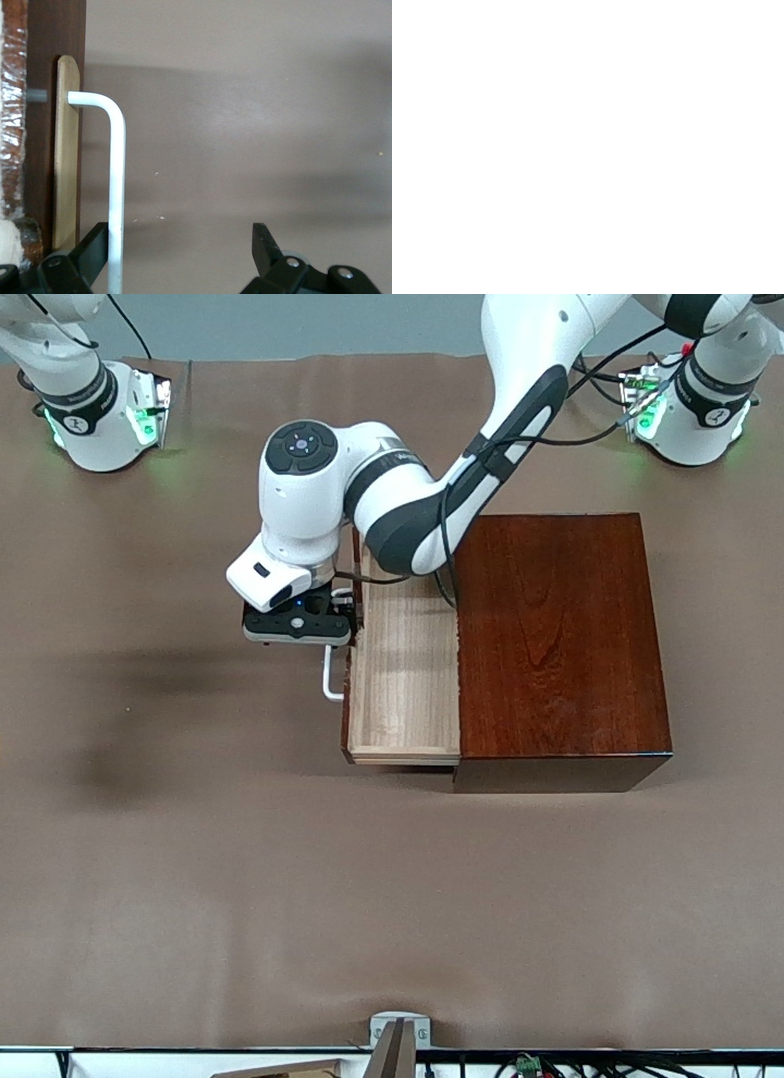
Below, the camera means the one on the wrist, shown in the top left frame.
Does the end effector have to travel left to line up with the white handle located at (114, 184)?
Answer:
yes
